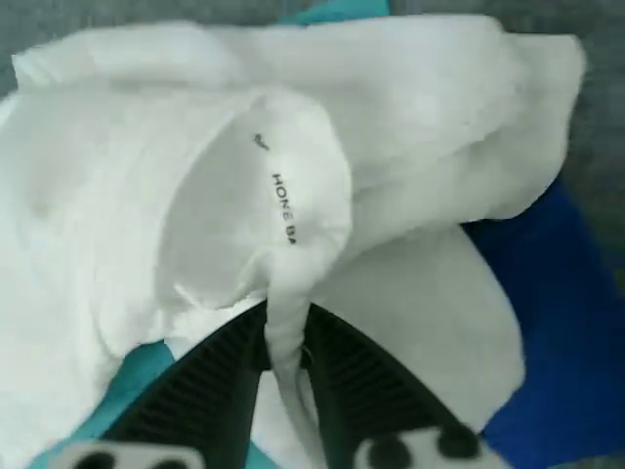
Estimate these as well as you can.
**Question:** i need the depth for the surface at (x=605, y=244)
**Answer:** About 18.3 cm.

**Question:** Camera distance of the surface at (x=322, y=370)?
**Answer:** About 10.9 cm.

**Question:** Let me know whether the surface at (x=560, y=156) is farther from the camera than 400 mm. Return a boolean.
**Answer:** False

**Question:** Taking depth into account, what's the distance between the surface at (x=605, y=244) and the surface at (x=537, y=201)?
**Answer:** About 3.7 cm.

